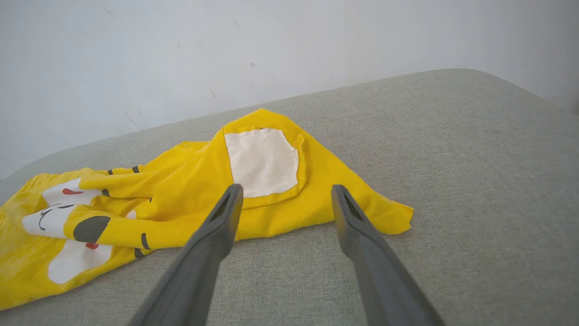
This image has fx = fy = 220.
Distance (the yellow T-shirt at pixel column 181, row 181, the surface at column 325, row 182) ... 12.6 cm.
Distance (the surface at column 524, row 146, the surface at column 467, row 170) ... 7.9 cm.
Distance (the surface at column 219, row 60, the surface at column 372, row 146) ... 44.9 cm.
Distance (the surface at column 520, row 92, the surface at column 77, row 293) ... 57.9 cm.
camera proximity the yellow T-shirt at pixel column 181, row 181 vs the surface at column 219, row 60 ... The yellow T-shirt at pixel column 181, row 181.
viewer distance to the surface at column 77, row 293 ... 18.5 cm.
